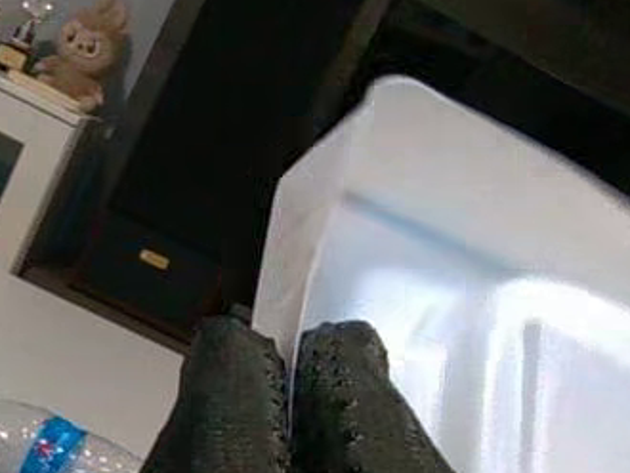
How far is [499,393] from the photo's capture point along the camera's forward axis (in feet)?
0.445

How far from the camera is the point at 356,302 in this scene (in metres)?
0.138

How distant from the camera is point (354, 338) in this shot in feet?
0.296

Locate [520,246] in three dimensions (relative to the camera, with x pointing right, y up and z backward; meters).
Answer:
(0.036, -0.002, -0.145)

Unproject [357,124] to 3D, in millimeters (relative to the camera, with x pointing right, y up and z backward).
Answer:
(7, 20, -141)

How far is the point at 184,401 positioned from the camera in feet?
0.253

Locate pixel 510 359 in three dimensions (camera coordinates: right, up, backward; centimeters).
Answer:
(3.4, -2.2, -14.0)

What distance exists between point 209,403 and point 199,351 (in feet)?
0.053

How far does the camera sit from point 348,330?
0.092 metres

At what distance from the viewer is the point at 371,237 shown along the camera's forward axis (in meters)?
0.139

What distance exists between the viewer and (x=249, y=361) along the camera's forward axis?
8.4 centimetres

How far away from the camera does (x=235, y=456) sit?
65 mm

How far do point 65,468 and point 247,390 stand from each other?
1.368 feet

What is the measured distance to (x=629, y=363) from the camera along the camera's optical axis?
0.496 ft
